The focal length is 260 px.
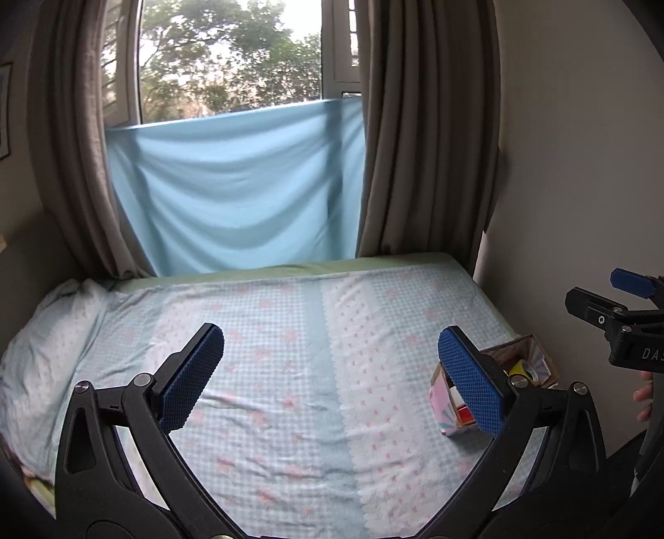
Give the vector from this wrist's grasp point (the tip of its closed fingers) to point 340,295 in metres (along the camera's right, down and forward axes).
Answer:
(0.027, 0.107, 0.734)

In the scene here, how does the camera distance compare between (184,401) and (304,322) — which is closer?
(184,401)

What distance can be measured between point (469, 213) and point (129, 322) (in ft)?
4.754

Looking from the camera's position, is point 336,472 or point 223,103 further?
point 223,103

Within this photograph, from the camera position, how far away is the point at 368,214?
3.238 ft

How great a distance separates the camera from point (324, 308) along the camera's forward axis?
815 mm

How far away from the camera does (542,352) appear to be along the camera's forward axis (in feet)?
1.545

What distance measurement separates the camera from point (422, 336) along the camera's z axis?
0.697 metres

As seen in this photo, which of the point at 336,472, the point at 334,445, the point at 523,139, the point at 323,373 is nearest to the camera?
the point at 336,472

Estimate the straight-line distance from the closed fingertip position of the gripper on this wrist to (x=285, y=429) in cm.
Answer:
52.5

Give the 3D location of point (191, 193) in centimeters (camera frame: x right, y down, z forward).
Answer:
(-63.9, -27.2, 101.1)

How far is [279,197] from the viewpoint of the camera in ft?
3.583

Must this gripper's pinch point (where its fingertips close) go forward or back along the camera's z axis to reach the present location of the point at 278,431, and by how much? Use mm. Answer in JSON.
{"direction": "forward", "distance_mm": 345}

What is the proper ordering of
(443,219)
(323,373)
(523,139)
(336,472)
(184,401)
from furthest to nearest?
(443,219), (523,139), (323,373), (336,472), (184,401)

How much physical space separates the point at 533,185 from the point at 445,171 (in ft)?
1.215

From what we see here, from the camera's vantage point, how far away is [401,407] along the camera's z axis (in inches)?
20.53

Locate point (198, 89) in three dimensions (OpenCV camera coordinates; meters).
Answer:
(-0.576, -0.703, 0.812)

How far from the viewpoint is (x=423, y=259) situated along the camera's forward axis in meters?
1.025

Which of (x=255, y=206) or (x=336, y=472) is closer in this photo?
(x=336, y=472)

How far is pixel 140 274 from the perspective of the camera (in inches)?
39.09

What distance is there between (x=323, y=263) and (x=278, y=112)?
2.108 feet

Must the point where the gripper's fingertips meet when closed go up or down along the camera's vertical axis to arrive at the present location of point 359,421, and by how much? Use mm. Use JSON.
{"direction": "down", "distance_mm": 358}

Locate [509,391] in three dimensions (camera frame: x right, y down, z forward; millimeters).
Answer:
(59, 46, 61)

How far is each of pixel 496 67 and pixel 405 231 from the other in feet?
2.695

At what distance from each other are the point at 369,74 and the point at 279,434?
1106mm

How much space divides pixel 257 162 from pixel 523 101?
3.598 feet

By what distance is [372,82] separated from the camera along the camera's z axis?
72.0 cm
